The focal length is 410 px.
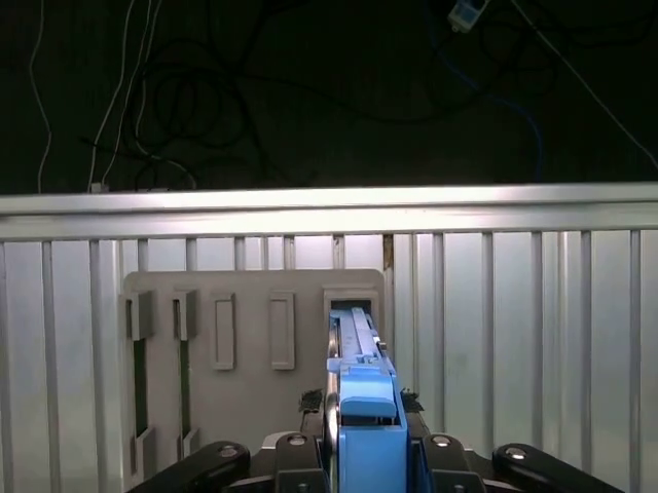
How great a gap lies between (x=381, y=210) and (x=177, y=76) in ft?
3.499

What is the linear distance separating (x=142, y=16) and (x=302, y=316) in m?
1.224

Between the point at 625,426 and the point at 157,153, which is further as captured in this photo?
the point at 157,153

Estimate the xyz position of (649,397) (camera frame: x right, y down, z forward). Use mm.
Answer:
(260, 119, 327)

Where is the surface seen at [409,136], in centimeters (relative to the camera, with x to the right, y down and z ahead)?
(22.8, -32.5, 114.4)

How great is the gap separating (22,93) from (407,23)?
1.142 meters

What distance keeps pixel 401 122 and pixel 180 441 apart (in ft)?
3.367

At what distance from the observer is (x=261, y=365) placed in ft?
1.049

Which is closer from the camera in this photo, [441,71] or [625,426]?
[625,426]

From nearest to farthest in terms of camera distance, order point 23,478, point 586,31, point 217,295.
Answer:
point 217,295
point 23,478
point 586,31

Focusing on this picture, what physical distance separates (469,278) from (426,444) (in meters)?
0.235

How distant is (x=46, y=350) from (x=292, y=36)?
106.7 centimetres

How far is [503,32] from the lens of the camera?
1.128 meters

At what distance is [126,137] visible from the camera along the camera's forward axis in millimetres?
1172

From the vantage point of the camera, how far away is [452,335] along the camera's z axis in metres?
0.328

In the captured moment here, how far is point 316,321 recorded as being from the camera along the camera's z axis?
1.045ft

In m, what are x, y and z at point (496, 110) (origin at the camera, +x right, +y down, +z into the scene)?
(0.471, -0.398, 1.137)

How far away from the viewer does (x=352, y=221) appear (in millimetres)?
326

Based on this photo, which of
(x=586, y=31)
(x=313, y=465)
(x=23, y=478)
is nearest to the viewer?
(x=313, y=465)

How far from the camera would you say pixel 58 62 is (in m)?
1.181

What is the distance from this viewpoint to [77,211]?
0.327 m

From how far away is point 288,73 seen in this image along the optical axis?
3.747ft

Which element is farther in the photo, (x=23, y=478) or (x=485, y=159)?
(x=485, y=159)
